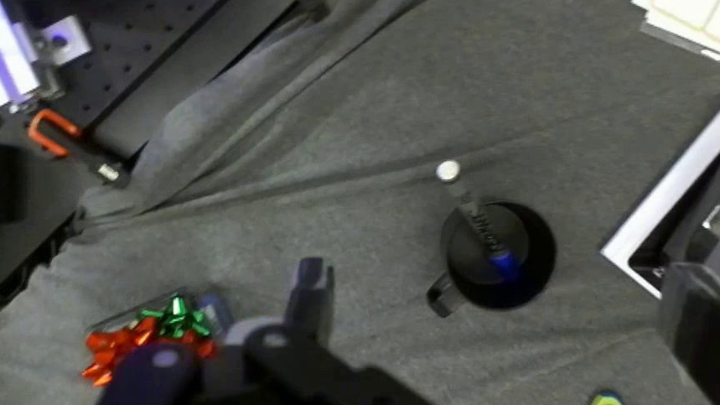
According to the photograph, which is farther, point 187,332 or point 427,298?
point 427,298

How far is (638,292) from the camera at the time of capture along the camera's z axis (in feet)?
1.79

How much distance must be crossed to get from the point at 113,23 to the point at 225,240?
0.728 ft

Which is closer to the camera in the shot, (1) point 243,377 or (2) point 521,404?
(1) point 243,377

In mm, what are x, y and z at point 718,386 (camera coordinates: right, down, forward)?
(79, 40, 130)

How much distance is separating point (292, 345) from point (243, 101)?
1.512 ft

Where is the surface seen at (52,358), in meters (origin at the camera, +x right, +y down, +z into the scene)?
(-0.299, 0.152, 0.611)

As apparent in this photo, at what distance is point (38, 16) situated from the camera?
1.911ft

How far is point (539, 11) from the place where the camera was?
543 mm

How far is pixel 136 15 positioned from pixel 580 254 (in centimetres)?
46.0

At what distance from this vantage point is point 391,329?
0.57 metres

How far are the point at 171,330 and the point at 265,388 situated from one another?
0.45m

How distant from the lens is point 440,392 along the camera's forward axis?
0.57 meters

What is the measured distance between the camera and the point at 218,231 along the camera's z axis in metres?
0.58

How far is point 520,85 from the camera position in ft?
1.80

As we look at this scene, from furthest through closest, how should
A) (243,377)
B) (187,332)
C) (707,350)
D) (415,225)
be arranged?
(415,225) → (187,332) → (707,350) → (243,377)

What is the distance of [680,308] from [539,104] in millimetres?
425

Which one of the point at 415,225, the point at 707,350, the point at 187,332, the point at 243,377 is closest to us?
the point at 243,377

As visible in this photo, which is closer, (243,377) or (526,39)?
(243,377)

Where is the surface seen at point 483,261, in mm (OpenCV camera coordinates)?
(105, 50, 515)

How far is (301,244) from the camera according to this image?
22.75 inches

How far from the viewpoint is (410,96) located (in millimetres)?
559

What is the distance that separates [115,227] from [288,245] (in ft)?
0.54
